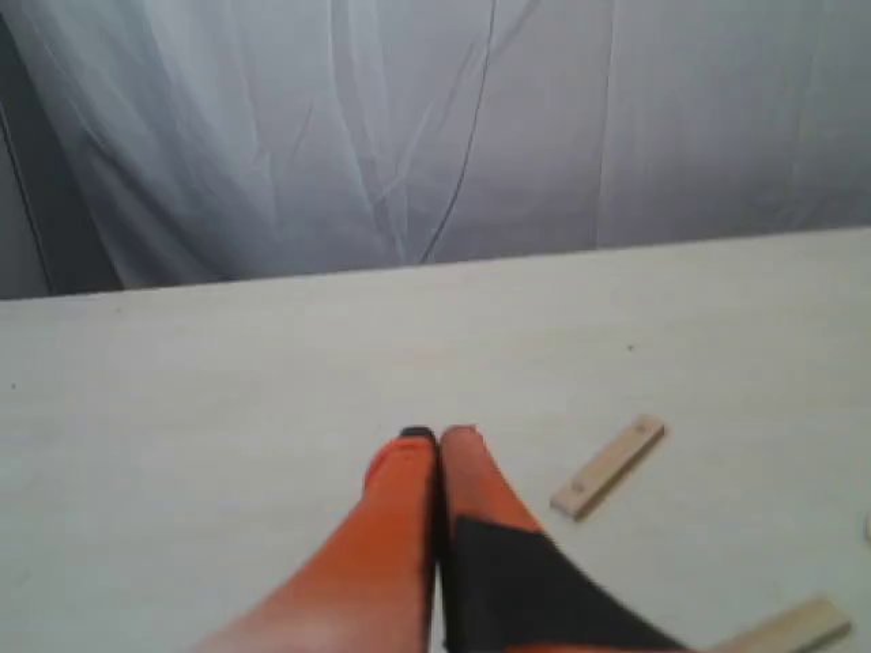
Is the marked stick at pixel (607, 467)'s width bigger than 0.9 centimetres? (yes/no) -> yes
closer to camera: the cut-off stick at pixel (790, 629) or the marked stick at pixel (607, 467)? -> the cut-off stick
